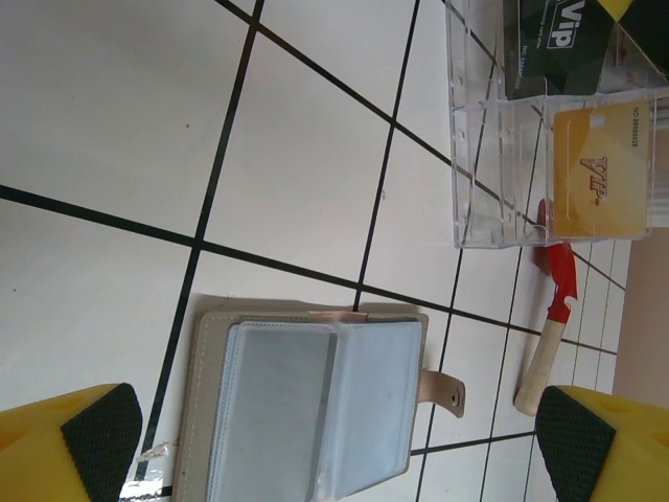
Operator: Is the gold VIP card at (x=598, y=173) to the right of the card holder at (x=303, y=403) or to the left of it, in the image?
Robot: right
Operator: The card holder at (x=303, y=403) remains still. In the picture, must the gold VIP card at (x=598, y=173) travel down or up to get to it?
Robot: down
